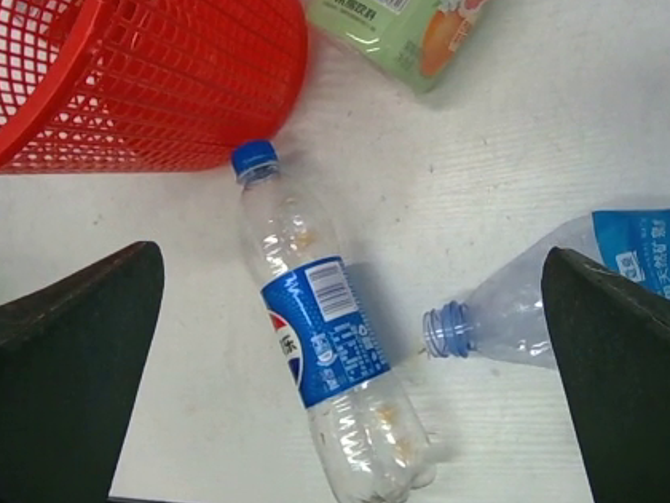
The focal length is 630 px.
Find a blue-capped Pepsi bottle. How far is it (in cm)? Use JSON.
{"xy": [370, 436], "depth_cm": 35.7}
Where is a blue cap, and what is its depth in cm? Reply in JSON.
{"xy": [254, 155], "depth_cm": 41.9}
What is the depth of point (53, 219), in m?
0.54
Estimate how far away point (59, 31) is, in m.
0.48
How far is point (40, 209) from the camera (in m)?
0.54
